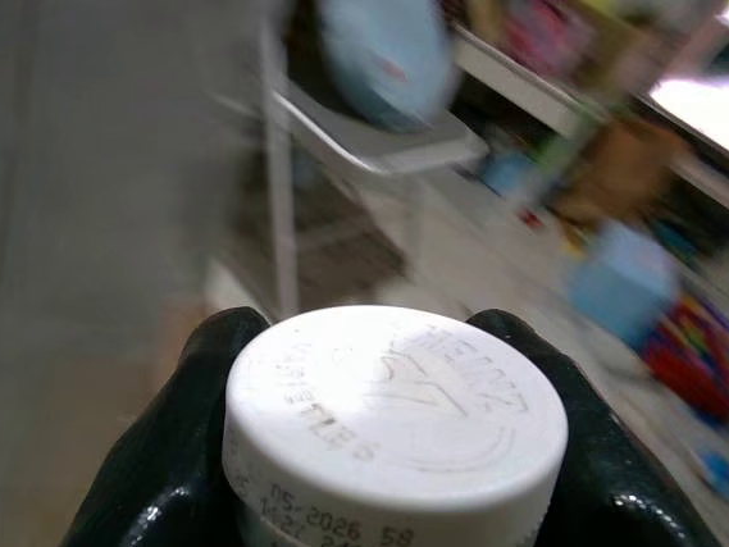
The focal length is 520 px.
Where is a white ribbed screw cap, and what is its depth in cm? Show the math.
Pixel: (392, 436)
Edge pixels: (222, 459), (563, 459)
Span in the image = 563 - 222 = 341 px
Physical span ~ 3.8 cm
Depth = focal length * physical span / span in the image = 520 * 3.8 / 341 = 5.8 cm
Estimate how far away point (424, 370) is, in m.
0.064
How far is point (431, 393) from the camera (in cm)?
6.1
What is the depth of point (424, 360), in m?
0.065
